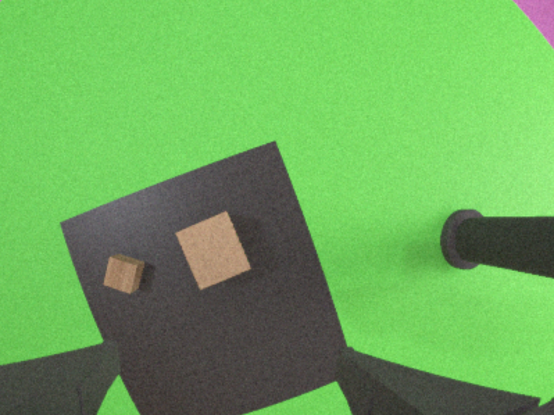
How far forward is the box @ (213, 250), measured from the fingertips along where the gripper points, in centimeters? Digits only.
23.5
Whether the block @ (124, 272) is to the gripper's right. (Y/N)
N
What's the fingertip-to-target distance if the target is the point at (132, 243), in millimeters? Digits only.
343
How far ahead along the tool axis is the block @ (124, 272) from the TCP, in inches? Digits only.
11.0
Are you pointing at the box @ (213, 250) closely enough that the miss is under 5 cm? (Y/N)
Y
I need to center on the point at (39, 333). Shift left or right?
left
